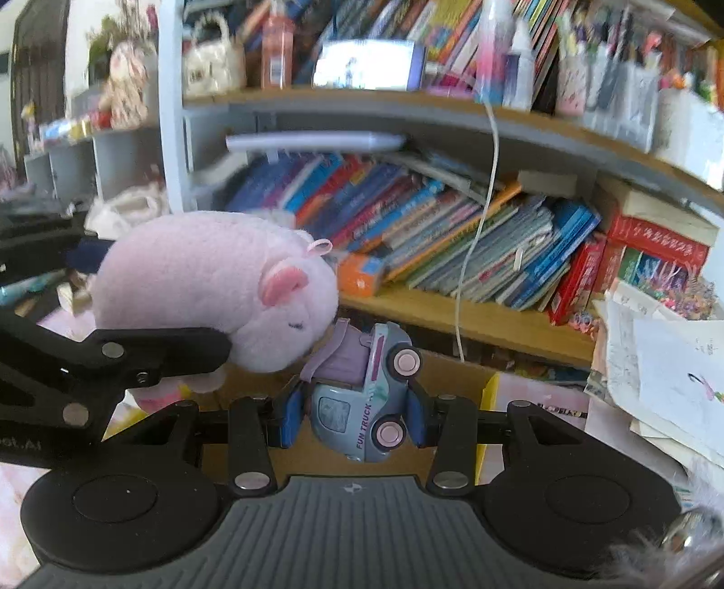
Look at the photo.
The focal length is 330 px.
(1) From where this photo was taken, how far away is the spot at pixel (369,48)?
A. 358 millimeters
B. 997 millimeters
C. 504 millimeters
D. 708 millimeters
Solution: A. 358 millimeters
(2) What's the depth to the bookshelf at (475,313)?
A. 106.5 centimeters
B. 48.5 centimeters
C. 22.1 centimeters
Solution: B. 48.5 centimeters
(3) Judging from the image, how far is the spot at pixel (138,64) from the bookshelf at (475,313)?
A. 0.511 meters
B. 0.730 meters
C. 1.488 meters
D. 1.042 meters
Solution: B. 0.730 meters
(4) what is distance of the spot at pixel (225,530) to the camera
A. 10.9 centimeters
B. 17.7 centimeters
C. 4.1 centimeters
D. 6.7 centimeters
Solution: C. 4.1 centimeters
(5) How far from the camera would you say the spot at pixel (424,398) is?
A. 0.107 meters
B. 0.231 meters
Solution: A. 0.107 meters
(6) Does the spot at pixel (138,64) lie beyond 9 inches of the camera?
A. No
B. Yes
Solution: B. Yes
